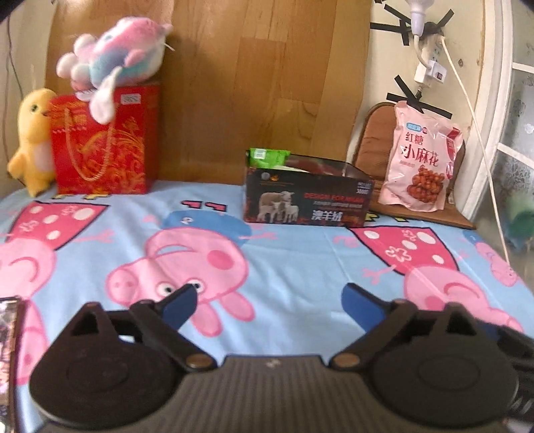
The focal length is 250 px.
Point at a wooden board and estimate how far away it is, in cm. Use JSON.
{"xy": [250, 77], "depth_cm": 40.7}
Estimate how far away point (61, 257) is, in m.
0.219
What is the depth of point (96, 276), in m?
0.212
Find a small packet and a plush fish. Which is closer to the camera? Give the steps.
Small packet: pixel (269, 157), depth: about 40.1 cm
Plush fish: pixel (117, 57), depth: about 24.4 cm
Compare the depths: 24.4 < 40.1
Closer to the camera: plush fish
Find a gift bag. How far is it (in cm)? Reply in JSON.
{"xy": [103, 143], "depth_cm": 32.6}
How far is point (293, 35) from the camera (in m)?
0.362
